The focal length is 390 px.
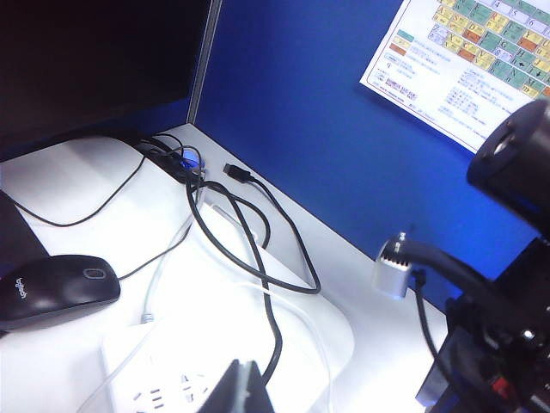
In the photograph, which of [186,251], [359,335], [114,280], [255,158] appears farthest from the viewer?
[255,158]

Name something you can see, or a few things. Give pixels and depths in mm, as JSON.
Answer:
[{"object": "socket", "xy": [164, 382], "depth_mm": 332}, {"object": "black mouse", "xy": [60, 288], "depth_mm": 345}]

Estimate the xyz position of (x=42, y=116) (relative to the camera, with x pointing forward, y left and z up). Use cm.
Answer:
(31.4, 19.2, 7.3)

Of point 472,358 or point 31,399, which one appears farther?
point 31,399

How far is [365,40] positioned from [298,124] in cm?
16.4

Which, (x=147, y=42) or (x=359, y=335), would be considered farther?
(x=359, y=335)

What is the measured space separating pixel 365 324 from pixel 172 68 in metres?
0.416

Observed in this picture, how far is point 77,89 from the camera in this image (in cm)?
32.4

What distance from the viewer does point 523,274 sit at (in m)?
0.244

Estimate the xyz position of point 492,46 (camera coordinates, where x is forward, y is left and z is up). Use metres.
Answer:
(0.421, -0.226, 0.173)

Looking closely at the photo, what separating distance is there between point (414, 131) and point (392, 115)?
36mm

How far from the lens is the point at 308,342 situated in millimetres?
437

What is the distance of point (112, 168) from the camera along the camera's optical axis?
525 millimetres

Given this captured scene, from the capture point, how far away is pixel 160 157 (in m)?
0.600

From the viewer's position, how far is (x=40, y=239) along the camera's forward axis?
1.360 feet

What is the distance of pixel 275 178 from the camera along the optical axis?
0.697 meters

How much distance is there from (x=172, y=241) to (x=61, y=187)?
149mm

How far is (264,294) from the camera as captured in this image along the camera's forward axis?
456 mm
